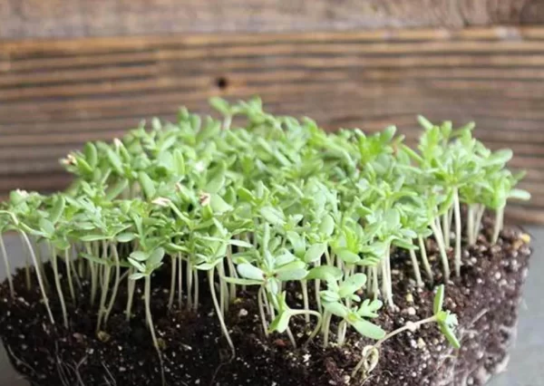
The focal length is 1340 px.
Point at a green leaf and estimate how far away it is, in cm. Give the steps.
Location: (242, 281)
Endpoints: (223, 278), (262, 283)
Size in the image = sqrt((262 - 223)**2 + (283 - 278)**2) = 39 px
Physical size ~ 1.3 cm
Distance = focal length * physical size / size in the image = 1340 * 1.3 / 39 = 44.7 cm
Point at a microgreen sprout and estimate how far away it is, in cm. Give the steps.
Location: (412, 327)
Endpoints: (352, 371), (453, 313)
Size in the image = sqrt((453 - 352)**2 + (371 - 313)**2) = 116 px
Physical size ~ 3.9 cm
Distance = focal length * physical size / size in the image = 1340 * 3.9 / 116 = 45.1 cm
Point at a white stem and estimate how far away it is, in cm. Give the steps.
Location: (38, 275)
Endpoints: (24, 232), (53, 323)
Size in the image = sqrt((53 - 24)**2 + (323 - 232)**2) = 96 px
Physical size ~ 3.5 cm
Distance = focal length * physical size / size in the image = 1340 * 3.5 / 96 = 48.9 cm
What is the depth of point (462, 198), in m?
0.517
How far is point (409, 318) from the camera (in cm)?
46.4
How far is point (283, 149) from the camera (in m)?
0.525
